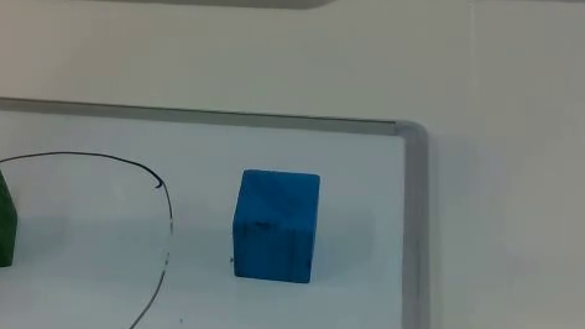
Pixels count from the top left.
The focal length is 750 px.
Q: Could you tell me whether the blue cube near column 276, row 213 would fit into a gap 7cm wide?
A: yes
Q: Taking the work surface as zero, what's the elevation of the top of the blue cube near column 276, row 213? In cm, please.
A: It reaches 5.6cm.
